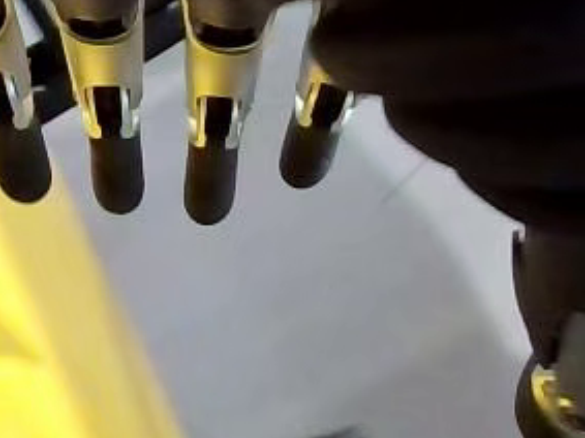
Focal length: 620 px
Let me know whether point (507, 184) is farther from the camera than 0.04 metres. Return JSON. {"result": true}
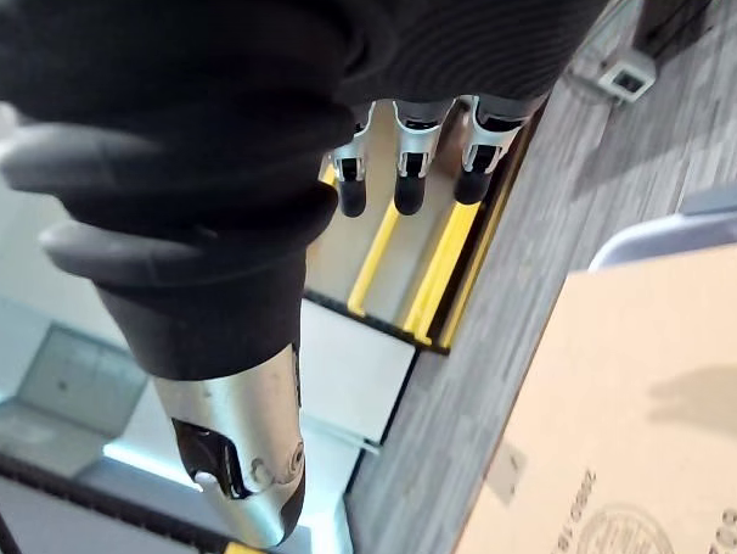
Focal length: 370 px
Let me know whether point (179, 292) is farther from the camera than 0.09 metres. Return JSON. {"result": false}
